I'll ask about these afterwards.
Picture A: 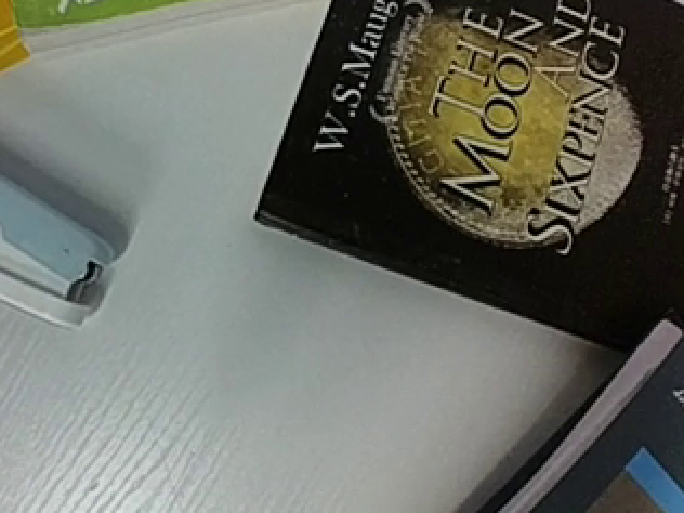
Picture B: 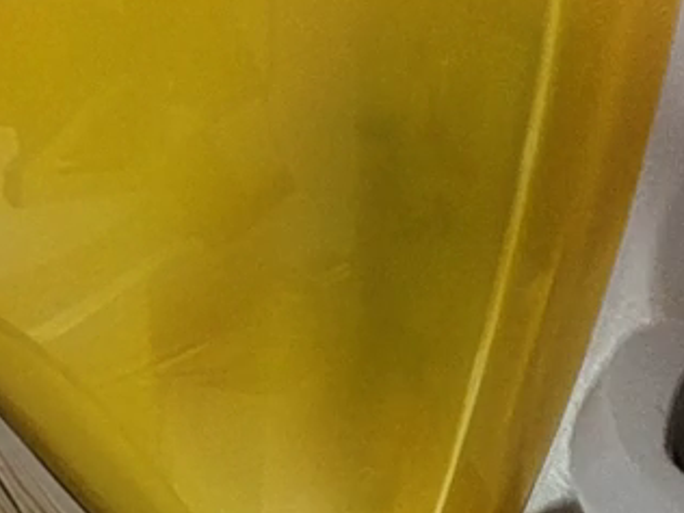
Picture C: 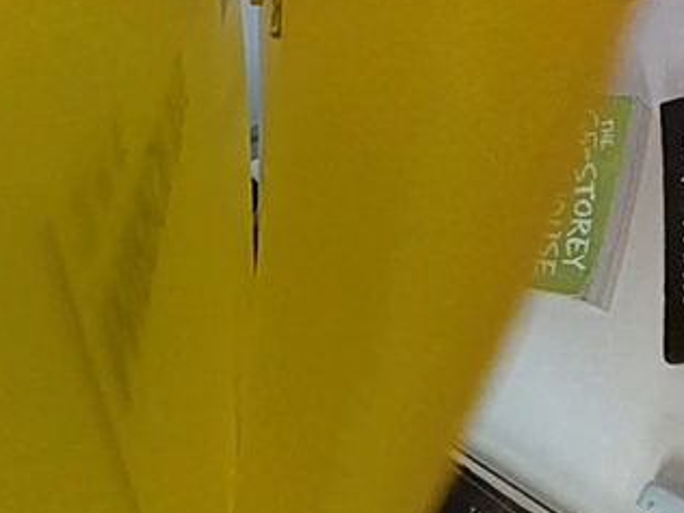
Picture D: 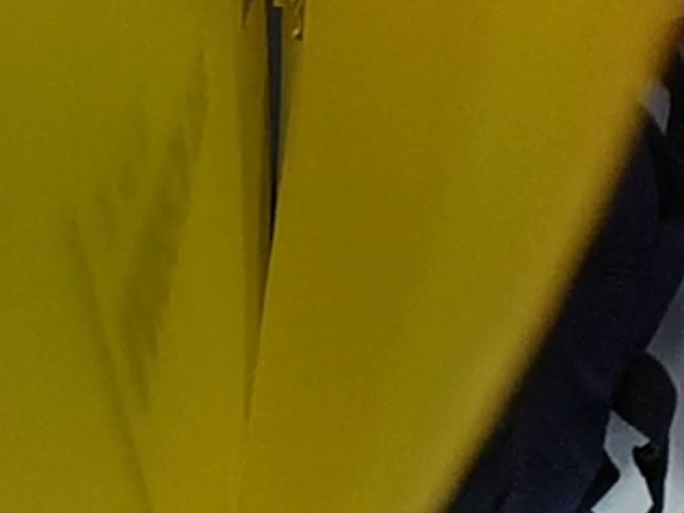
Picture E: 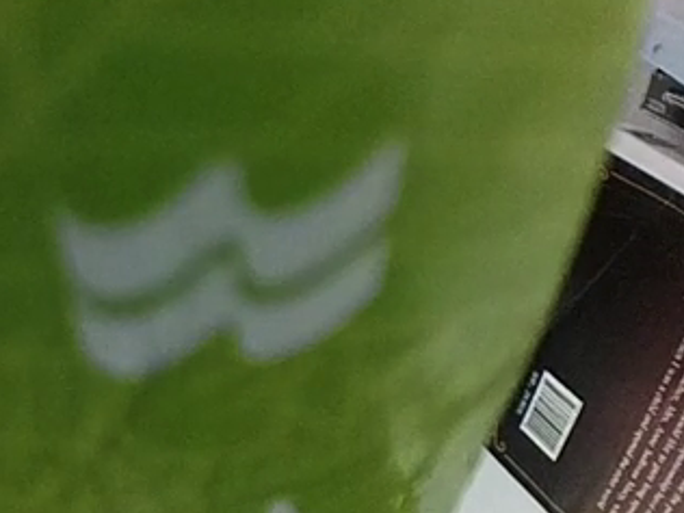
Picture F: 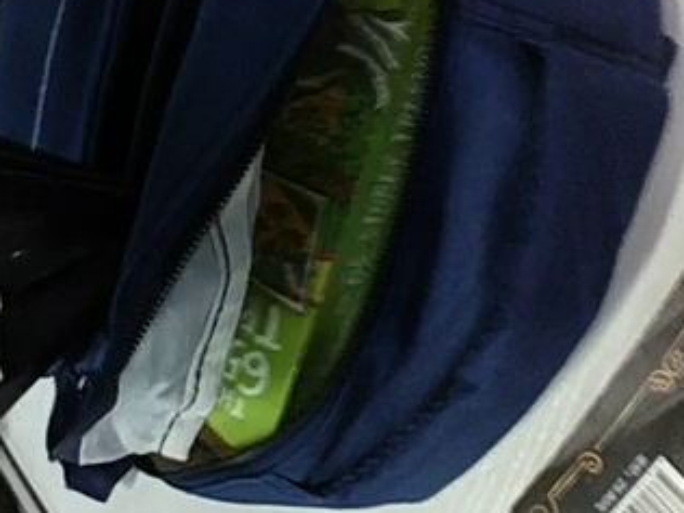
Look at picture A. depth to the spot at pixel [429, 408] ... 0.298 metres
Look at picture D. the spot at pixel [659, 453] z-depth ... 0.289 metres
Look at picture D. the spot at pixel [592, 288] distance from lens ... 0.249 metres
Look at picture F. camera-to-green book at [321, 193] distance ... 0.183 metres
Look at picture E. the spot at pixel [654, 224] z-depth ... 0.242 metres
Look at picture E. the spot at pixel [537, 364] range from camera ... 0.297 metres
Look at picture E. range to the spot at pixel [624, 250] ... 0.254 metres
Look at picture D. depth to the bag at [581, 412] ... 0.249 metres
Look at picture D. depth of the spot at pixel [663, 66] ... 0.290 metres
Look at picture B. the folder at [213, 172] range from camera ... 0.096 metres
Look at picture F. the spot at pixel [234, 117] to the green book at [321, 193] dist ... 0.034 metres
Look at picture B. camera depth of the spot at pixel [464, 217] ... 0.073 metres
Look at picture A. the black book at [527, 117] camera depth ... 0.290 metres
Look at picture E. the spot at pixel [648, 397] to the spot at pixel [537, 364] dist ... 0.056 metres
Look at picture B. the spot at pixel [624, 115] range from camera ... 0.066 metres
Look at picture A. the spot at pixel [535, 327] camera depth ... 0.305 metres
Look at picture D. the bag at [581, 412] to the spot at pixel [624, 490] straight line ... 0.094 metres
